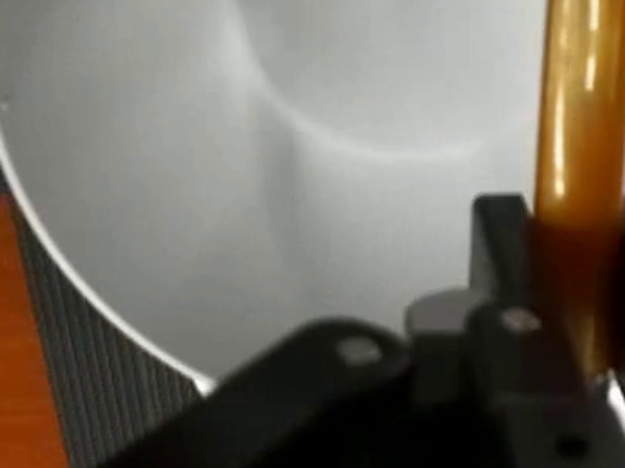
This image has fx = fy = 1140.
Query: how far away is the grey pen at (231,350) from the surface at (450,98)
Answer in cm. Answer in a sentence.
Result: I don't see a grey pen.
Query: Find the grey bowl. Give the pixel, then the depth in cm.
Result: (131,50), 26 cm
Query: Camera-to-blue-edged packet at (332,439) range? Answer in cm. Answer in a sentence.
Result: This photo doesn't show any blue-edged packet.
